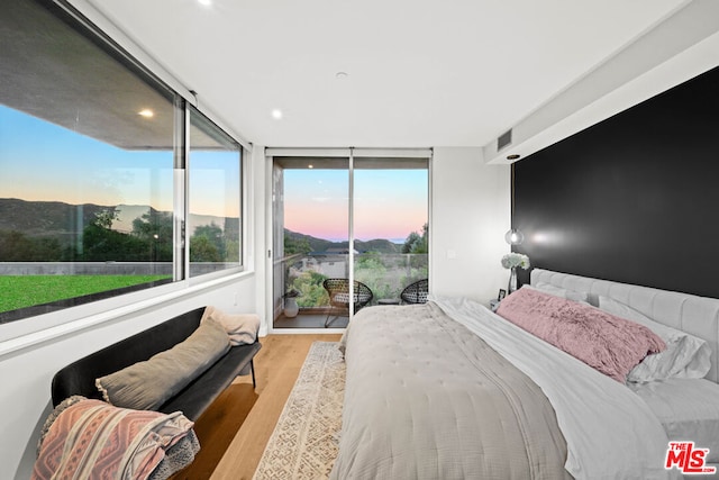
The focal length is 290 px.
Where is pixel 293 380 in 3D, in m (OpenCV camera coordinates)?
(-0.65, 1.39, 2.90)

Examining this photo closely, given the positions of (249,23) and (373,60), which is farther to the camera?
(373,60)

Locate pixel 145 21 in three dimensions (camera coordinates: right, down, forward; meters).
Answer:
(-1.30, -1.33, 1.78)

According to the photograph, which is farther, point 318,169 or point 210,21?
point 318,169

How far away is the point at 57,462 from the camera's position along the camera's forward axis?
123 cm

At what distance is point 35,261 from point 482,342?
2697 mm

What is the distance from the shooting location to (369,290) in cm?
441

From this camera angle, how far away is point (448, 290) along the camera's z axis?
13.9 feet

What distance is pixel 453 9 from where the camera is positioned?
64.8 inches

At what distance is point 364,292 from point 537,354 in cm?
277

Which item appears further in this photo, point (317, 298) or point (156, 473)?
point (317, 298)

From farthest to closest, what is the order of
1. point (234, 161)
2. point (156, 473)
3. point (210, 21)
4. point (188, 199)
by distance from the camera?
point (234, 161) > point (188, 199) > point (210, 21) > point (156, 473)

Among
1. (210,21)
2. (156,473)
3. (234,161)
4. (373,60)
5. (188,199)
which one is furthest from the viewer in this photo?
(234,161)

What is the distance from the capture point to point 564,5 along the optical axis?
1.61 metres

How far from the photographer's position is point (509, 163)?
415 cm

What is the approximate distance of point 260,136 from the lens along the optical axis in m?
3.78

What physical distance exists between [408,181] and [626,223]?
2.64 metres

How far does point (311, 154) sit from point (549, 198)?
10.2 feet

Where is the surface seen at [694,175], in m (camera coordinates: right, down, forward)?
(2.15, -0.41, 1.87)

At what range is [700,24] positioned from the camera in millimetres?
1528

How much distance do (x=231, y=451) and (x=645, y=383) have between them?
2558mm

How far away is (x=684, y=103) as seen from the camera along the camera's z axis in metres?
1.93

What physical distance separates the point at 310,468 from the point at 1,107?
7.95 ft
